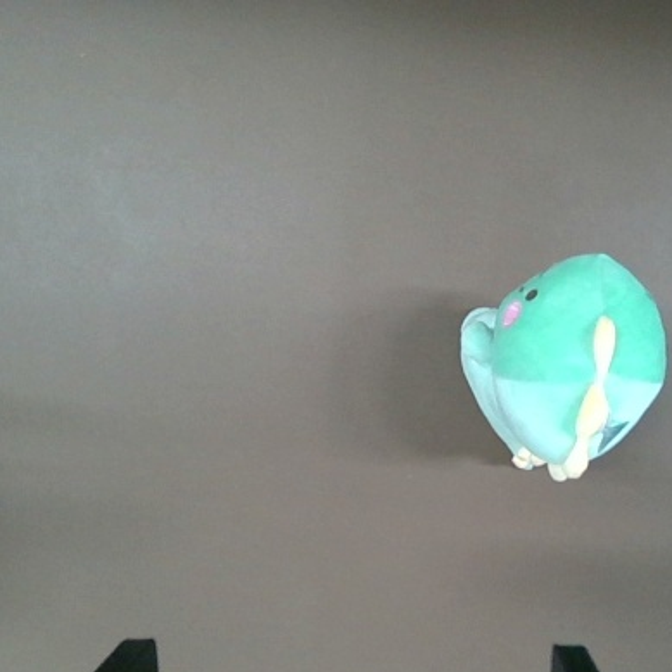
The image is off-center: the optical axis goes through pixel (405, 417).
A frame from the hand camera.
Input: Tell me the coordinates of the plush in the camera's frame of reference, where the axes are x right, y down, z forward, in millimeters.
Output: [89, -30, 376]
